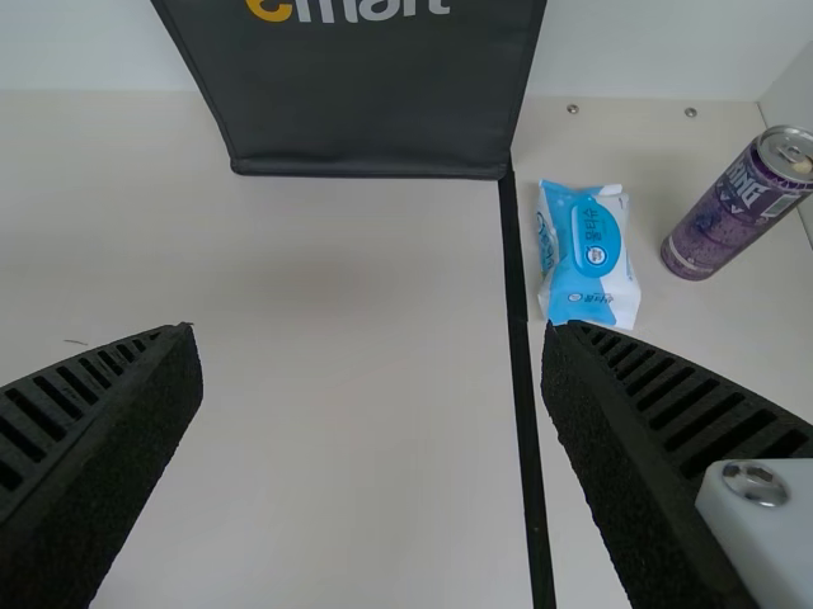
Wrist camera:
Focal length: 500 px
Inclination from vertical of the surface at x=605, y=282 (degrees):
63°
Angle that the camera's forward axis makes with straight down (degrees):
25°
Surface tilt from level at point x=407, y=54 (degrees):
89°
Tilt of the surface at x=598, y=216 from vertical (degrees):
86°
